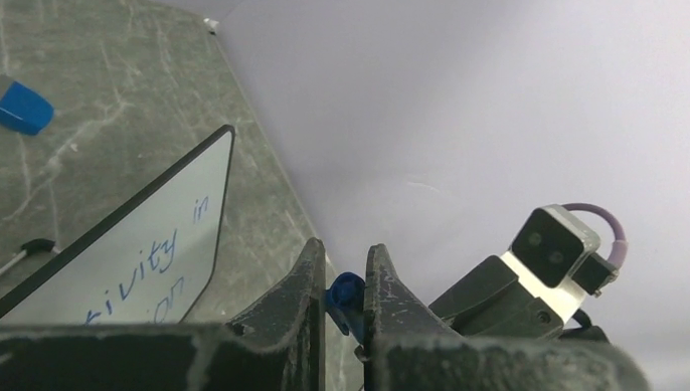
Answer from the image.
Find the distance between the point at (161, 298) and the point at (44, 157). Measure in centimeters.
roughly 21.0cm
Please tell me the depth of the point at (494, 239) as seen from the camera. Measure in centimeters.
roughly 69.6cm
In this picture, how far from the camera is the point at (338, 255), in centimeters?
roughly 12.7cm
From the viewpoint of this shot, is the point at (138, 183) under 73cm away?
yes
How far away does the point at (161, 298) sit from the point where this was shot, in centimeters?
roughly 38.1cm
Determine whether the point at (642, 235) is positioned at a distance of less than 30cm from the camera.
no
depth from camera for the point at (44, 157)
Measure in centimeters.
roughly 45.8cm
